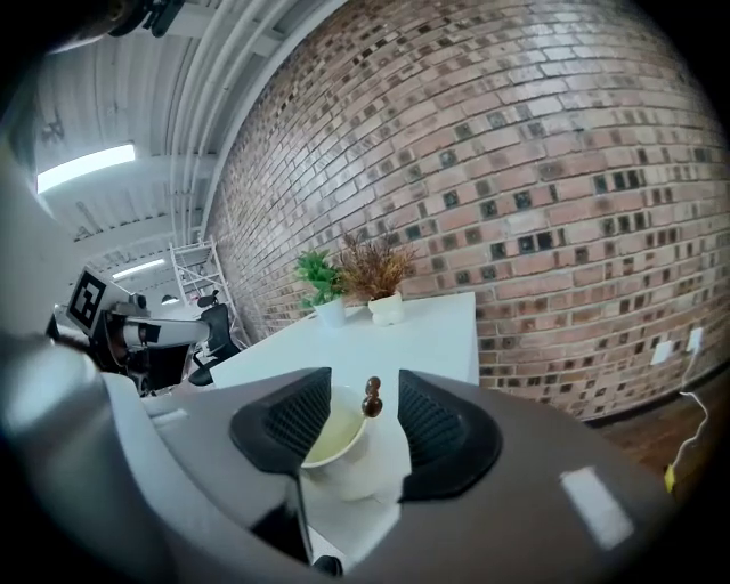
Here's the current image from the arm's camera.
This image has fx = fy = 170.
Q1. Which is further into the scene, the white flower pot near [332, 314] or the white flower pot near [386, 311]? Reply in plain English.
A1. The white flower pot near [332, 314] lies farther out.

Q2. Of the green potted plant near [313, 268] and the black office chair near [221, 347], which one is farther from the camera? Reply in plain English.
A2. It would be the black office chair.

